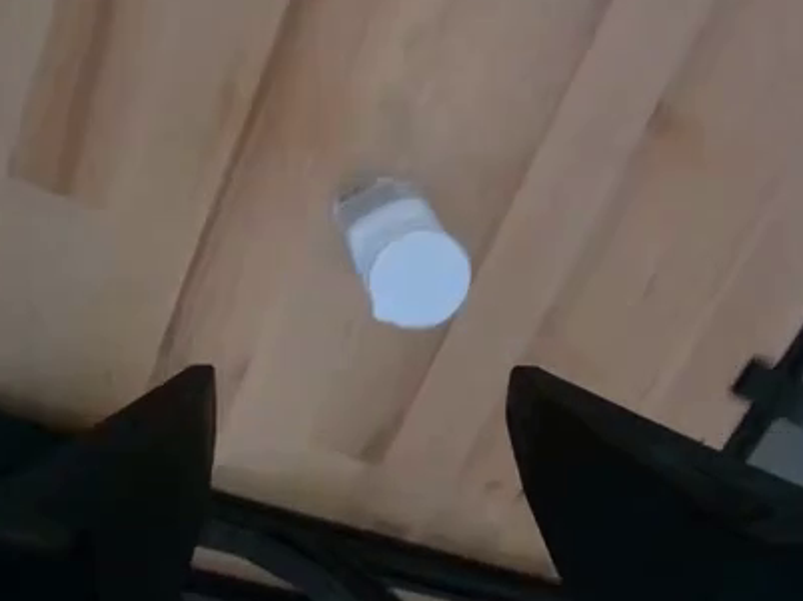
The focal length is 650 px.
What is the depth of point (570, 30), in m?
0.300
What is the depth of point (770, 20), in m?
0.308
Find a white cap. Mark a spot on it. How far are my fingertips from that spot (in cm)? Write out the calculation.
Where the fingertips would meet: at (372, 400), depth ≈ 11.0 cm
White cap: at (412, 262), depth ≈ 24.2 cm
Forward = object depth − fingertip depth = 24.2 − 11.0 = 13.2 cm
Right of the fingertips ≈ 2.7 cm
Down from the fingertips ≈ -2.8 cm
Straight-line distance = √(forward² + right² + down²) = √(13.2² + 2.7² + (-2.8)²) = 13.8 cm
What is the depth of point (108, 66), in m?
0.283
